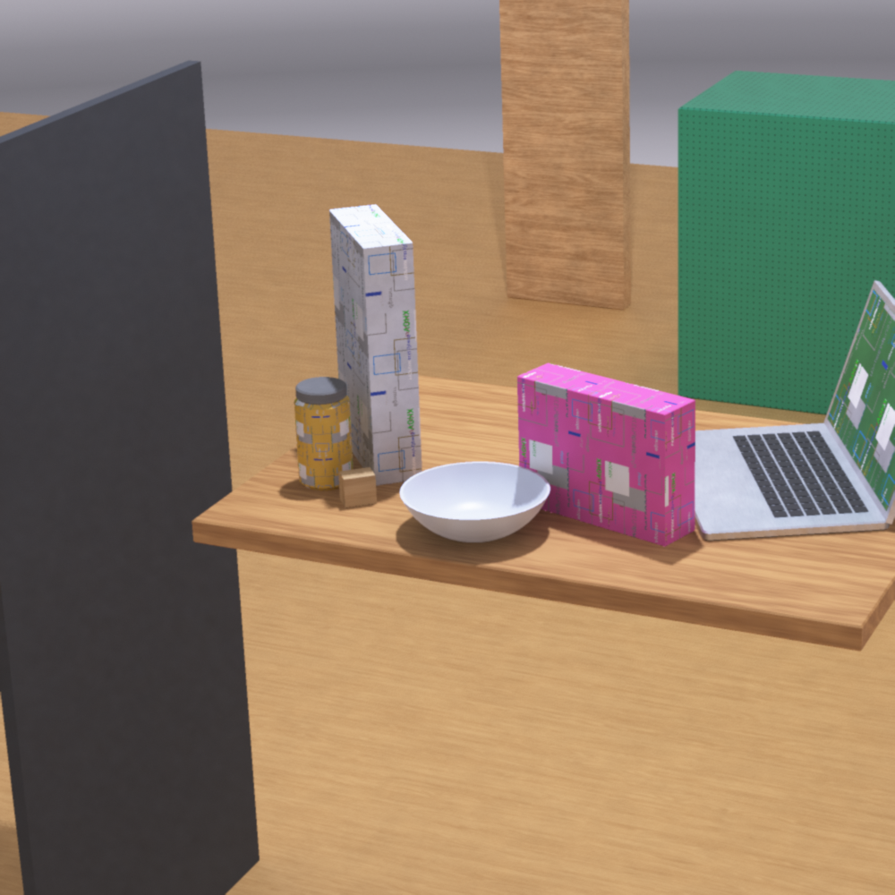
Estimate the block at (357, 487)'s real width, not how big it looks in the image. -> around 0.04 meters
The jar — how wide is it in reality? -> around 0.07 meters
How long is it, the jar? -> around 0.14 meters
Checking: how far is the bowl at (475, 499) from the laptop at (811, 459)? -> around 0.43 meters
